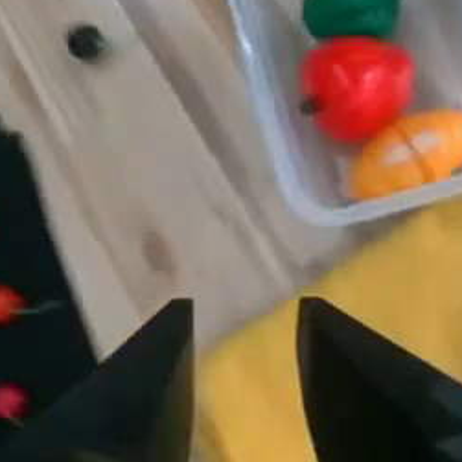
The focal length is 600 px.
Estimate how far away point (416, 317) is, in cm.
31.9
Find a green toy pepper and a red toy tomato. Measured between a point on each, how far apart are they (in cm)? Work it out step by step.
Green toy pepper: at (352, 0), depth ≈ 32.3 cm
Red toy tomato: at (356, 70), depth ≈ 30.7 cm
Difference in the image plane ≈ 4.2 cm
Depth difference = 32.3 - 30.7 = 1.6 cm
Distance = sqrt(difference in the image plane^2 + depth difference^2) = sqrt(4.2^2 + 1.6^2) = 4.5 cm
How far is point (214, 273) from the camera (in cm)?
37.2
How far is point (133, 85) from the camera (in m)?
0.413
